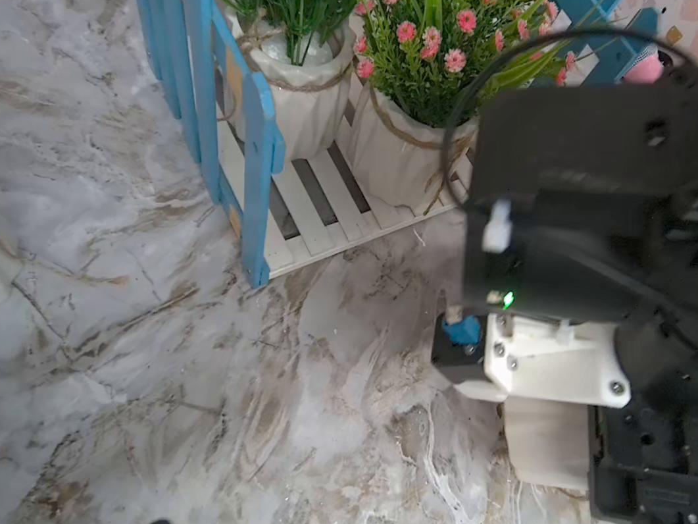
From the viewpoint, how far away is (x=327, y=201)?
35.4 cm

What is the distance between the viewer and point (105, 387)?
0.930 feet

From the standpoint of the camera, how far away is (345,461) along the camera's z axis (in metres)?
0.290

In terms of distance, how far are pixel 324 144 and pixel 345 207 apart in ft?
0.165

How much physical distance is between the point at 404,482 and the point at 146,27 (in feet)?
1.174

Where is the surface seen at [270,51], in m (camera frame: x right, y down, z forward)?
(-0.047, -0.123, 0.294)

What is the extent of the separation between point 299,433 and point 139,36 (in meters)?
0.330

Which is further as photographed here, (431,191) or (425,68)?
(431,191)

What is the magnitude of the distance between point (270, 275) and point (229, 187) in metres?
0.067

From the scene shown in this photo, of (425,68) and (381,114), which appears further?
(381,114)

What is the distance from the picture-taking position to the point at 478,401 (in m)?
0.324

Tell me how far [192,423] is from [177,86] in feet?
0.734

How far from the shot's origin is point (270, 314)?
12.70 inches

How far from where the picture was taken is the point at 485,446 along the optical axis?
1.022 ft

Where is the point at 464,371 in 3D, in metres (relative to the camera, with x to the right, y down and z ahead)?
(0.059, 0.052, 0.215)

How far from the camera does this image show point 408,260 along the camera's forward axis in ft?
1.197

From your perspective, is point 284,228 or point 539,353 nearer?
point 539,353

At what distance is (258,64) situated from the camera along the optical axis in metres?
0.290

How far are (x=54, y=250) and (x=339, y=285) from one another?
0.610ft

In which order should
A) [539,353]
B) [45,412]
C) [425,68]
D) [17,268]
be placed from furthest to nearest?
1. [17,268]
2. [45,412]
3. [425,68]
4. [539,353]

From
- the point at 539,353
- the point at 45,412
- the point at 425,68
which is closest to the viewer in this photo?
the point at 539,353

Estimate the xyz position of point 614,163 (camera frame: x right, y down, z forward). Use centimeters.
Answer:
(6.9, -2.4, 10.8)

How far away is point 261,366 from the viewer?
305 millimetres
